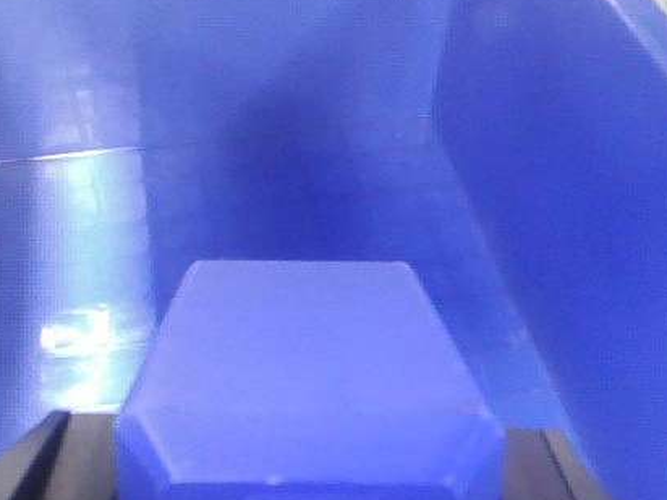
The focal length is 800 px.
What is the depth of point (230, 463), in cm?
8.1
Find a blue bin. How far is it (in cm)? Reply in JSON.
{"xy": [26, 135], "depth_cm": 47.9}
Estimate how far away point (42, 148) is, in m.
0.490
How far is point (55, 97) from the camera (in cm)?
46.4
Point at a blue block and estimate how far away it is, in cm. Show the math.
Location: (310, 439)
Edges: (120, 492), (497, 492)
Size in the image = 497 − 120 = 377 px
True size ≈ 4.1 cm
Depth = focal length × true size / size in the image = 800 × 4.1 / 377 = 8.7 cm
